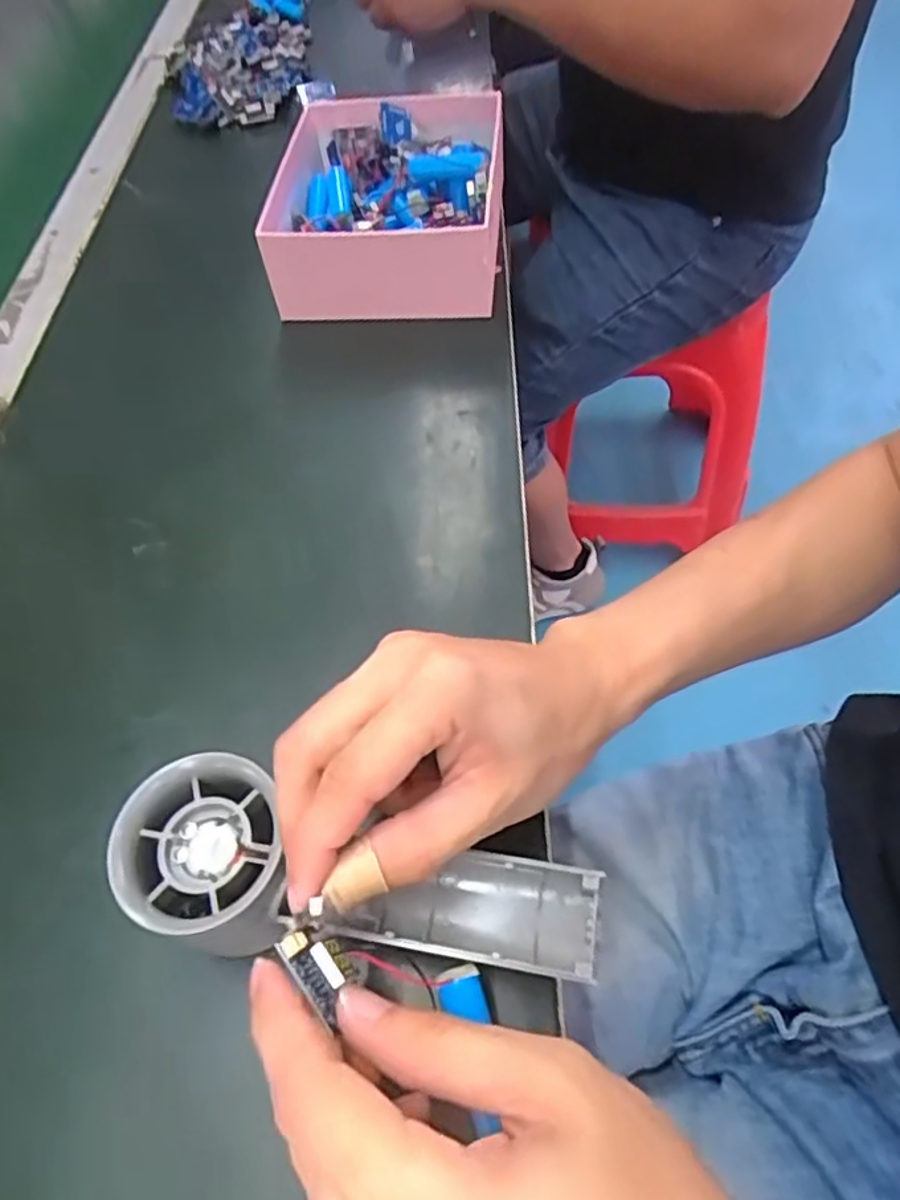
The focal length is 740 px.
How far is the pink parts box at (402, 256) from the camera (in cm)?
51.4
